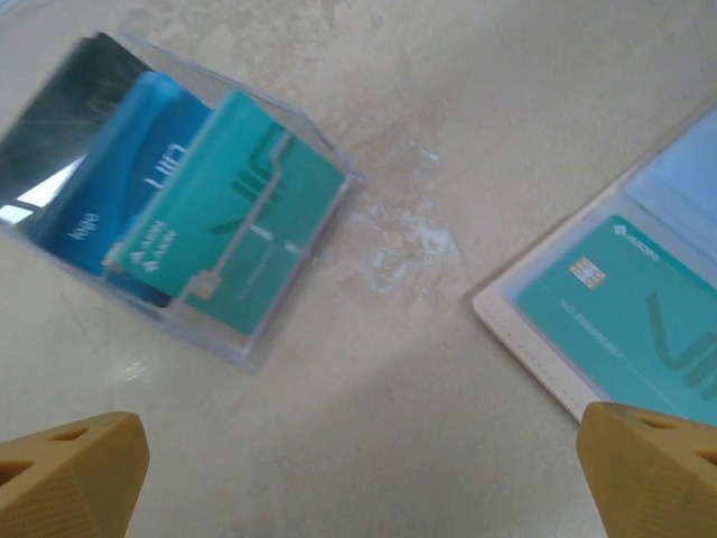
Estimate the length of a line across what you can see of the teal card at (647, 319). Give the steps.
True size ≈ 5.6 cm
Endpoints: (594, 387), (688, 269)
Size in pixels = √((688 - 594)² + (387 - 269)²) = 151 px
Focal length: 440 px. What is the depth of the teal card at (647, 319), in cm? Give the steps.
Depth = focal length × true size / size in pixels = 440 × 5.6 / 151 = 16.3 cm
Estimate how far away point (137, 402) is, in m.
0.204
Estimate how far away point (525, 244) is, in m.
0.181
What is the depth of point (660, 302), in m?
0.155
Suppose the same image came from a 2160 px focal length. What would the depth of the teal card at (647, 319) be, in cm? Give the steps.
Depth = focal length × true size / size in pixels = 2160 × 5.6 / 151 = 80.1 cm
